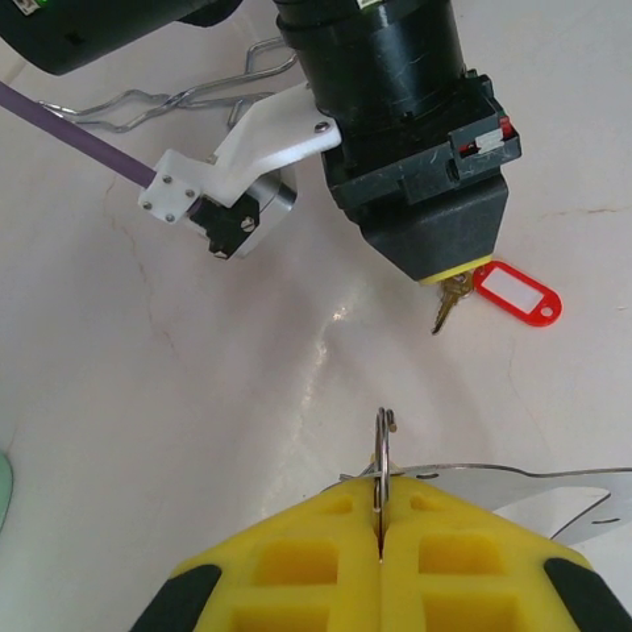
- Tell me the sideways distance I'd have to cover to line up with the red-tagged key at <527, 299>.
1. right: 7.4 centimetres 2. left: 7.4 centimetres
- 1
- How far ahead along the tool axis is the red-tagged key at <527, 299> from the TCP?
1. 17.0 centimetres 2. 5.4 centimetres 3. 9.6 centimetres 4. 30.1 centimetres
- 1
